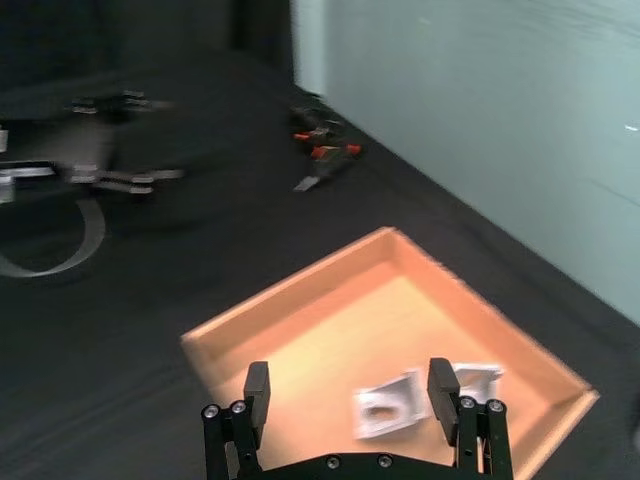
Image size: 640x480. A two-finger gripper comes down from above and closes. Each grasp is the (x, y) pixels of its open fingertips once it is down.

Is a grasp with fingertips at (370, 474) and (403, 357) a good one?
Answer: Yes

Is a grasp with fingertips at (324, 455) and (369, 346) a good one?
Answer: No

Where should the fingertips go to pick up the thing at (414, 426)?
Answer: [[383, 375], [409, 448]]

